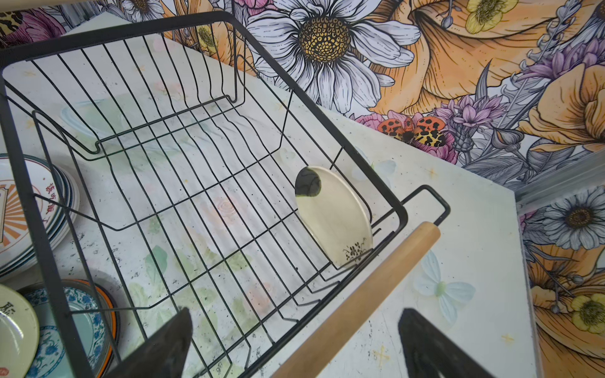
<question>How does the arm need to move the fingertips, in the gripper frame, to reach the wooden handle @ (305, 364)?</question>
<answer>Right by 0.7 centimetres; down by 5.5 centimetres; forward by 1.2 centimetres.</answer>
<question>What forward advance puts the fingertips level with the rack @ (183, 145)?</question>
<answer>35.1 centimetres.</answer>
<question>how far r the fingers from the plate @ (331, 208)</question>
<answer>21.9 centimetres.</answer>
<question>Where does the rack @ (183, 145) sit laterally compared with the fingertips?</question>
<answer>Left by 21.3 centimetres.</answer>
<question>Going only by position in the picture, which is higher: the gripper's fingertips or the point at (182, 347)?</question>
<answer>The gripper's fingertips.</answer>
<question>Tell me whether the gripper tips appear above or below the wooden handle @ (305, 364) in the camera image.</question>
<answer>Above.</answer>
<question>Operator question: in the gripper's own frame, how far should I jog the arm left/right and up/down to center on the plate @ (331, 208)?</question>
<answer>Right by 5.3 centimetres; down by 5.9 centimetres.</answer>
